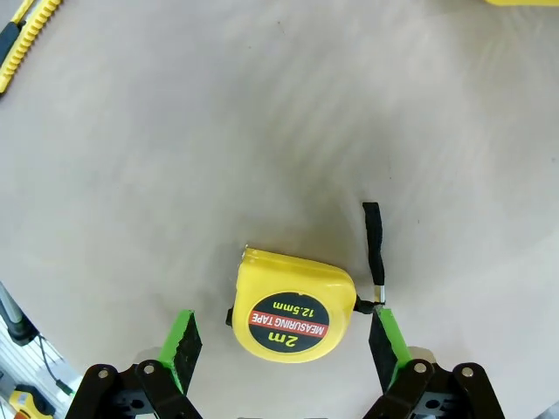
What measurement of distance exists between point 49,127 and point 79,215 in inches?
2.05

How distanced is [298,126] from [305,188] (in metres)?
0.029

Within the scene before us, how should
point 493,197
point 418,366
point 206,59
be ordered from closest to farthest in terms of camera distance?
point 418,366 → point 206,59 → point 493,197

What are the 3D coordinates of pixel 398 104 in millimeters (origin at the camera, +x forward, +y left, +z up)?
(132, -55, 52)

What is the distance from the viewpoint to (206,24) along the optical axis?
0.118 meters

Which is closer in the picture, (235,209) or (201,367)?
(235,209)

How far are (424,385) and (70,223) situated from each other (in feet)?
0.606

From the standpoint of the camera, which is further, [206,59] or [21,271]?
[21,271]

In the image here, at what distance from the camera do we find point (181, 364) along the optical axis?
0.105 m

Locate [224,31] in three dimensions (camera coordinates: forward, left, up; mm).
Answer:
(120, 24, 81)

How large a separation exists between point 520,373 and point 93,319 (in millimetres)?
366

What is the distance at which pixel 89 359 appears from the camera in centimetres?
19.4

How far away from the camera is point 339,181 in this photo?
0.145 meters

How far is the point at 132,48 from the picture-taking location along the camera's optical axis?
121 millimetres

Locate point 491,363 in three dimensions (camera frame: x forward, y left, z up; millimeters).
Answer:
(200, -176, -121)

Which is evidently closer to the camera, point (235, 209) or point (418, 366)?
point (418, 366)

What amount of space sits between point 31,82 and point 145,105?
0.077 meters

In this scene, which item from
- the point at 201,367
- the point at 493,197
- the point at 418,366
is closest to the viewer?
the point at 418,366

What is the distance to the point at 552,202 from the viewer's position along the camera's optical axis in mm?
148

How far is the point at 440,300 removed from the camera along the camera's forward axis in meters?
0.172

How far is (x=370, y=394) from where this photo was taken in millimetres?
205

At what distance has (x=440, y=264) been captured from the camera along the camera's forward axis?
0.534ft

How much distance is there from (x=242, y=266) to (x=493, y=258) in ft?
0.493
